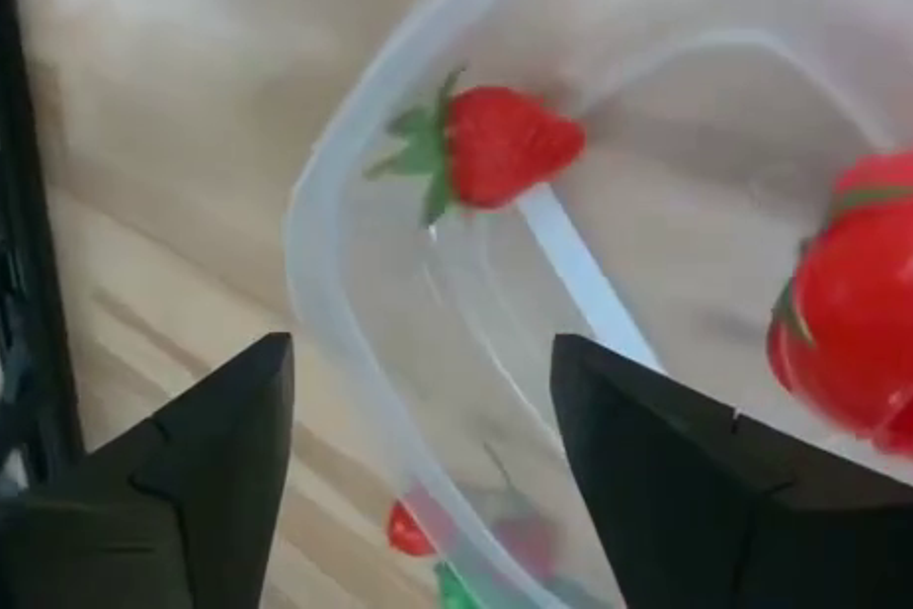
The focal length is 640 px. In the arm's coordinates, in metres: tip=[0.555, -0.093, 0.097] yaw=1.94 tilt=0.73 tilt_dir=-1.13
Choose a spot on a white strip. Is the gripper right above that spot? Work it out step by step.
White strip: at (580, 283)
Where the gripper would land: (641, 227)
Gap right in the image ≈ -0.014 m
Gap up in the image ≈ -0.020 m
Image right, in the arm's axes = (cos(yaw), sin(yaw)) = (cos(1.94), sin(1.94)) = (-0.361, 0.933)
Image up, in the arm's axes = (-sin(yaw), cos(yaw)) = (-0.933, -0.361)
Move = gap right × image right + gap up × image up = -0.014 × (-0.361, 0.933) + (-0.020) × (-0.933, -0.361) = (0.024, -0.006) m
Target = tip + move = (0.555, -0.093) + (0.024, -0.006) = (0.579, -0.099) m
Distance to move = √(0.024² + (-0.006)²) = 0.025 m
Lined up (within 0.02 m)? 0.025 ≥ 0.02, so no
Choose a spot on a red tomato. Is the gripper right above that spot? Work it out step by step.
Red tomato: at (908, 325)
Where the gripper would land: (641, 227)
Gap right in the image ≈ 0.058 m
Gap up in the image ≈ 0.013 m, after correcting for the viewing angle (in raw pixels, the point is below the landing spot)
Image right, in the arm's axes = (cos(yaw), sin(yaw)) = (cos(1.94), sin(1.94)) = (-0.361, 0.933)
Image up, in the arm's axes = (-sin(yaw), cos(yaw)) = (-0.933, -0.361)
Move = gap right × image right + gap up × image up = 0.058 × (-0.361, 0.933) + 0.013 × (-0.933, -0.361) = (-0.033, 0.049) m
Target = tip + move = (0.555, -0.093) + (-0.033, 0.049) = (0.522, -0.044) m
Distance to move = √((-0.033)² + 0.049²) = 0.059 m
Lined up (within 0.02 m)? 0.059 ≥ 0.02, so no
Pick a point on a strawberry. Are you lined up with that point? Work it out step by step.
Strawberry: at (491, 147)
Where the gripper would land: (641, 227)
Gap right in the image ≈ -0.031 m
Gap up in the image ≈ 0.022 m
Image right, in the arm's axes = (cos(yaw), sin(yaw)) = (cos(1.94), sin(1.94)) = (-0.361, 0.933)
Image up, in the arm's axes = (-sin(yaw), cos(yaw)) = (-0.933, -0.361)
Move = gap right × image right + gap up × image up = -0.031 × (-0.361, 0.933) + 0.022 × (-0.933, -0.361) = (-0.009, -0.037) m
Target = tip + move = (0.555, -0.093) + (-0.009, -0.037) = (0.546, -0.130) m
Distance to move = √((-0.009)² + (-0.037)²) = 0.038 m
Lined up (within 0.02 m)? 0.038 ≥ 0.02, so no
